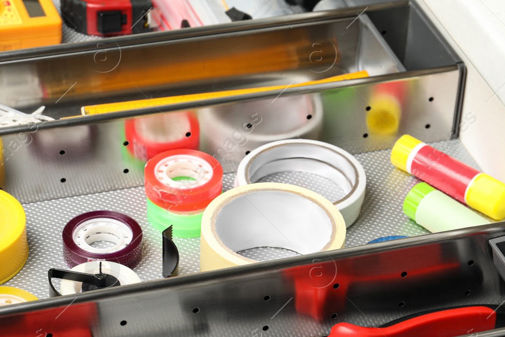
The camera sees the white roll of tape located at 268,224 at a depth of 903 millimetres.
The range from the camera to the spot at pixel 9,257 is 875 millimetres.
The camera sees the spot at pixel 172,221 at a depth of 912 millimetres.
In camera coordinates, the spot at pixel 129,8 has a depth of 1091 millimetres.
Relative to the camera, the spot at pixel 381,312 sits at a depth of 859 millimetres.
